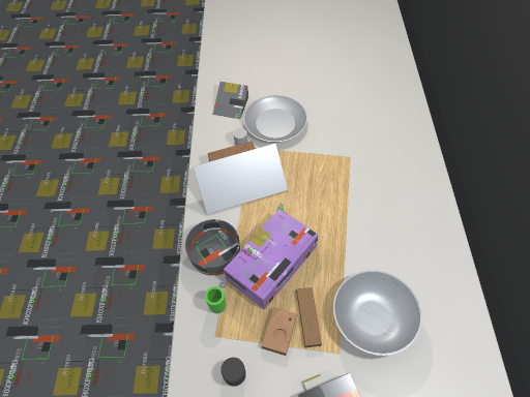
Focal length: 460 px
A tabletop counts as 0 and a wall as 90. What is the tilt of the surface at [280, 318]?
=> 0 deg.
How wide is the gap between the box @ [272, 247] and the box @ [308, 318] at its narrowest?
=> 24mm.
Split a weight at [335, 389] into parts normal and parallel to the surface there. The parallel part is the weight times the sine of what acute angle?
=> 9 deg.
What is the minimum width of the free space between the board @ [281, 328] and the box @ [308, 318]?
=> 6mm.
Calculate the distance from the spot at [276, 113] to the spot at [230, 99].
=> 116mm.
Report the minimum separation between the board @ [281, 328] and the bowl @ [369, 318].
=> 66mm.
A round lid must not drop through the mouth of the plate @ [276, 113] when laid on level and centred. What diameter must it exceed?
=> 142mm.
